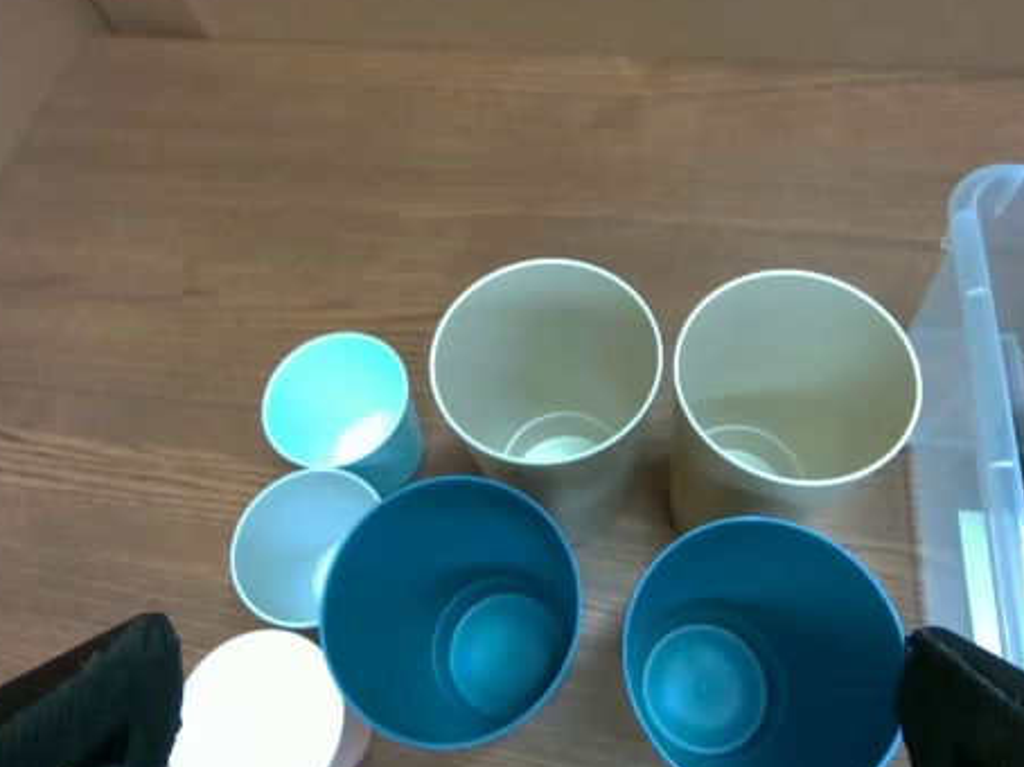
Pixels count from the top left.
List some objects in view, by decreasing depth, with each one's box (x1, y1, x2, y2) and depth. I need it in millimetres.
- light blue cup: [262, 332, 424, 494]; 418 mm
- beige cup: [431, 259, 663, 544]; 388 mm
- white cup: [230, 469, 379, 629]; 380 mm
- blue cup: [320, 476, 582, 751]; 370 mm
- beige cup: [670, 271, 923, 530]; 367 mm

